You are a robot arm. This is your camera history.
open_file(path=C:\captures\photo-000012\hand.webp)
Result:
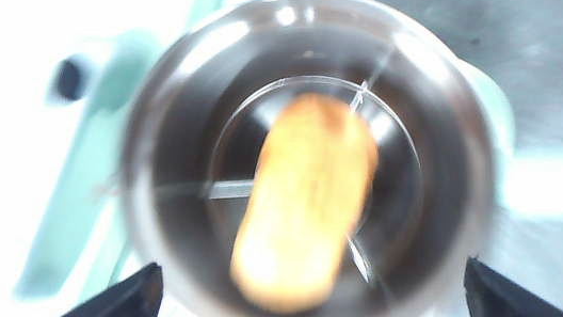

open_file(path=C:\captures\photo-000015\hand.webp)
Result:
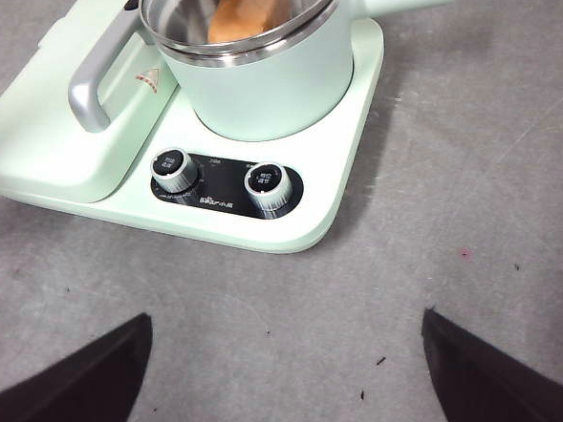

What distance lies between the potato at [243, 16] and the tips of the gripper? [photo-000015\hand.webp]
The gap is 27.4 cm.

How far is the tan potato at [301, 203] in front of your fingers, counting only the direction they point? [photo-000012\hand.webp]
About 7.0 cm along the axis.

